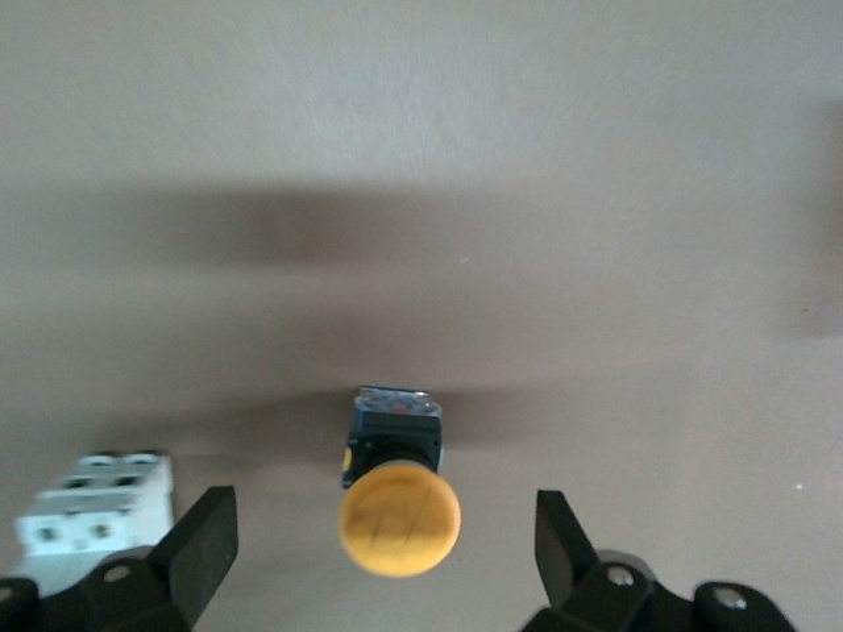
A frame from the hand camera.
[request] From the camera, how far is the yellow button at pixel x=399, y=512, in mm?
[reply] Roughly 154 millimeters.
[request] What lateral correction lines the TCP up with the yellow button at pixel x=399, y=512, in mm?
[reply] Right by 3 millimeters.
